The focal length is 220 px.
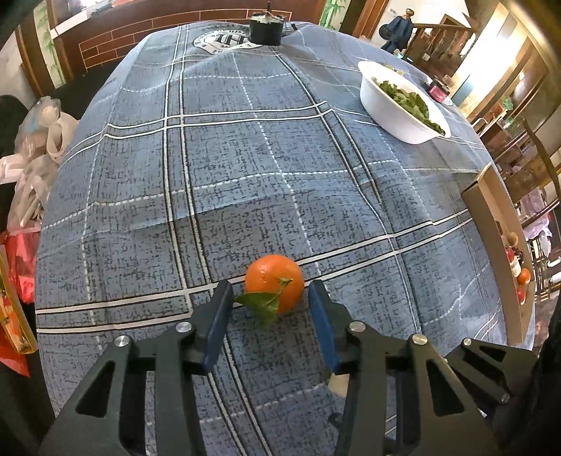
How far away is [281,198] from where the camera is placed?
0.512 feet

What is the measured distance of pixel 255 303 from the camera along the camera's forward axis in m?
0.100

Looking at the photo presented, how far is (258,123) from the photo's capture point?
183 mm

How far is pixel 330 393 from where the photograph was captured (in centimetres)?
11.1

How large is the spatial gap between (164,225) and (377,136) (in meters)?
0.238

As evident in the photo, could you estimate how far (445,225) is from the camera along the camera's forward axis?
7.40 inches

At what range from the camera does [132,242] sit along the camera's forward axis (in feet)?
0.398

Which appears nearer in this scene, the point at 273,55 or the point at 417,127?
the point at 417,127

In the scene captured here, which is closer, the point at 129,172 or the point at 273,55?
the point at 129,172

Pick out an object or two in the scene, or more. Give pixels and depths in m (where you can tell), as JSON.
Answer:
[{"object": "orange tangerine", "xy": [274, 283], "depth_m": 0.107}, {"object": "blue plaid tablecloth", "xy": [245, 168], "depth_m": 0.161}, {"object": "cardboard box", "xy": [491, 224]}, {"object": "black pot", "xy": [265, 26]}]

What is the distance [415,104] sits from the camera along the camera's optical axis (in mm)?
204

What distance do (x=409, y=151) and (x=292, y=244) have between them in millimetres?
213

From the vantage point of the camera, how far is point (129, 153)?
0.144 meters

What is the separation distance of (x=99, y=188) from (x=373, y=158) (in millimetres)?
246

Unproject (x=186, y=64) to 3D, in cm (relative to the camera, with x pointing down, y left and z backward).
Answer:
(-22.2, 11.2, -21.0)

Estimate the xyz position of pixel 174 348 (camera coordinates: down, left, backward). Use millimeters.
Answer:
(45, 36, -67)

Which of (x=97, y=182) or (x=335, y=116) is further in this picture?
(x=335, y=116)

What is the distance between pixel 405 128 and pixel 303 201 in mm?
167
